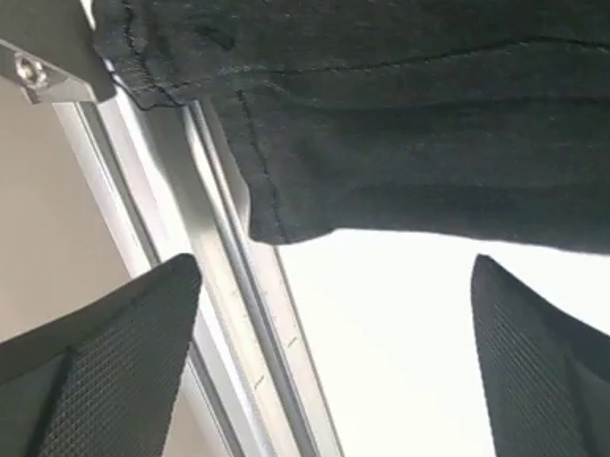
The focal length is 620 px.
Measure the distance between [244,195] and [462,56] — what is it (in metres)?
0.10

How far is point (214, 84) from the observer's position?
17.2 centimetres

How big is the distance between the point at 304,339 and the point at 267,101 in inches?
4.45

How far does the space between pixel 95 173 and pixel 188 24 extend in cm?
7.0

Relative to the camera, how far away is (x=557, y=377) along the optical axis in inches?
3.33

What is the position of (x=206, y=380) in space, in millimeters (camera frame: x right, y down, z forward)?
(-38, 58, 243)

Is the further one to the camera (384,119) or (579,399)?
(384,119)

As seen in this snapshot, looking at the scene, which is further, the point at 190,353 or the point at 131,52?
the point at 190,353

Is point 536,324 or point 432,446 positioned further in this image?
point 432,446

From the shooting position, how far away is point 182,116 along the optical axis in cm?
19.9

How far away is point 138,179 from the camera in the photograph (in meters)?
0.20

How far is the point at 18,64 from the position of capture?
0.17m

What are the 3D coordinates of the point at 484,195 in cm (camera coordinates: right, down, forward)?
(5.0, -0.9, 16.9)

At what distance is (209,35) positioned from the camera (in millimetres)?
165

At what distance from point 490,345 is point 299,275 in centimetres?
12.0

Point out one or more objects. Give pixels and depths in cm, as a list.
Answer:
- silver frame bar (150, 222): 21.1 cm

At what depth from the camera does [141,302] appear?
0.381 ft

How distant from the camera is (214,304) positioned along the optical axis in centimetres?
22.1
